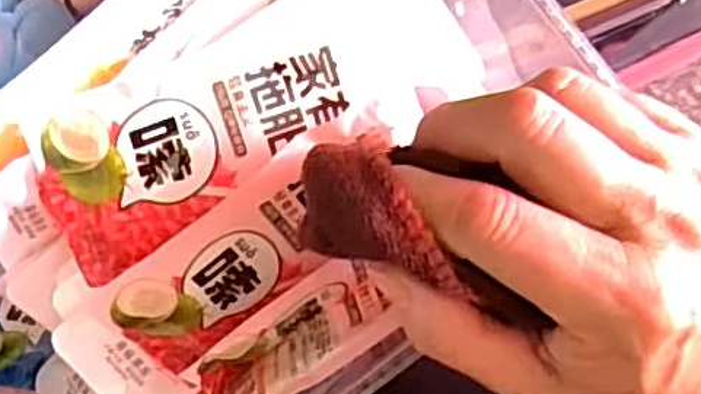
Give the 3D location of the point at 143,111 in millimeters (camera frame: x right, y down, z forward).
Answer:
(-76, -31, 302)

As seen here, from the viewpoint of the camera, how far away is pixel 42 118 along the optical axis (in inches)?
11.54

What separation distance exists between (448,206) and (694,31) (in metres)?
0.699

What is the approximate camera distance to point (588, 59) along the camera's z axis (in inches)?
11.11

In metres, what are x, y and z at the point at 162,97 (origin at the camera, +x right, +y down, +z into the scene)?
(-0.069, -0.037, 0.304)

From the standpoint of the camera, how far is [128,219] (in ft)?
1.011

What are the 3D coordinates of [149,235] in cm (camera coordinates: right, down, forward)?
(-7.6, 1.4, 31.1)

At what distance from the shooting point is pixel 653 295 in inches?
8.59

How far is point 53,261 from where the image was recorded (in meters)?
0.325

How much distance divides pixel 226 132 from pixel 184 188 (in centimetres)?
2.6

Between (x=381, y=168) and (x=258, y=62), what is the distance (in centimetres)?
10.2

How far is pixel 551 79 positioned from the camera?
0.791ft

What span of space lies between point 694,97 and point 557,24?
75.8 centimetres

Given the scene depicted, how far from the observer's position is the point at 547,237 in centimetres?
21.8

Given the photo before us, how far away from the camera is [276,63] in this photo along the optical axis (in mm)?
316

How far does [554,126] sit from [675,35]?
66.6 cm

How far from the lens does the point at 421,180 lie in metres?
0.230
